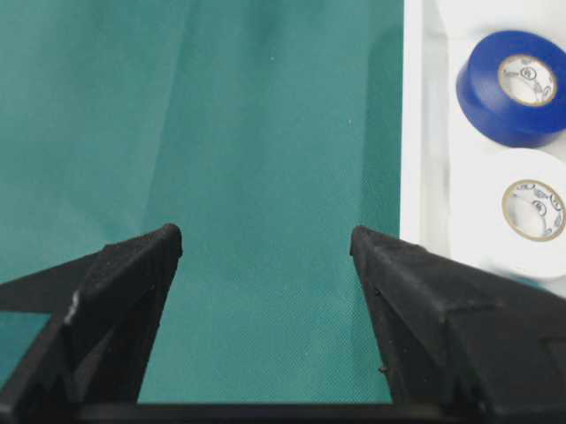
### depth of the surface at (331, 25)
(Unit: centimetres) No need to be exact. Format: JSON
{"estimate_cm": 37}

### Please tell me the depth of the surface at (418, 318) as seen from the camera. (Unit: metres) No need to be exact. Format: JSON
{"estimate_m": 0.10}

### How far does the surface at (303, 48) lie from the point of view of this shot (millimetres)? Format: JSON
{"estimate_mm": 362}

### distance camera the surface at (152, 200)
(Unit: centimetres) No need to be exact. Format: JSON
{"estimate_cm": 32}

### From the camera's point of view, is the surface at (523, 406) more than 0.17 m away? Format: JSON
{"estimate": false}

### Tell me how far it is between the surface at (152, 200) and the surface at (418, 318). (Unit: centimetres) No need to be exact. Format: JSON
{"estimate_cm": 23}

